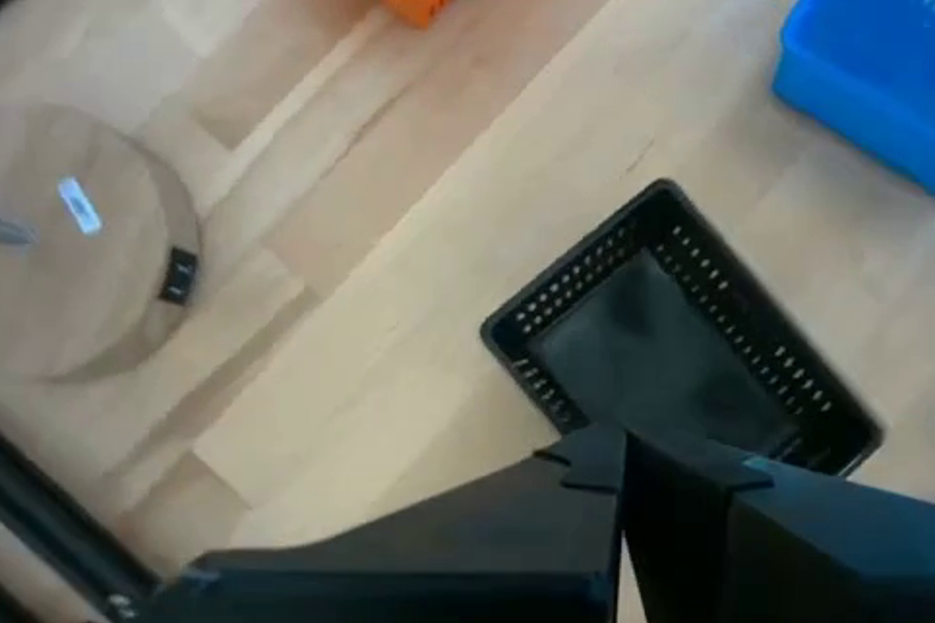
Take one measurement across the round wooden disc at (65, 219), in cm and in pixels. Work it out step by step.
Real size ≈ 13.2 cm
Edges: (65, 109), (65, 376)
Size in pixels = 376 - 109 = 267 px
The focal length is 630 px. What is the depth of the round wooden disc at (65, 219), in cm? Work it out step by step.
Depth = focal length · real size / size in pixels = 630 · 13.2 / 267 = 31.1 cm
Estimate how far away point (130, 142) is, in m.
0.308
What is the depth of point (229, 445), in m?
0.333
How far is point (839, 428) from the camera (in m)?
0.304
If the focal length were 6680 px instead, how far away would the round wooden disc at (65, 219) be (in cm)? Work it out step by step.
Depth = focal length · real size / size in pixels = 6680 · 13.2 / 267 = 330.2 cm
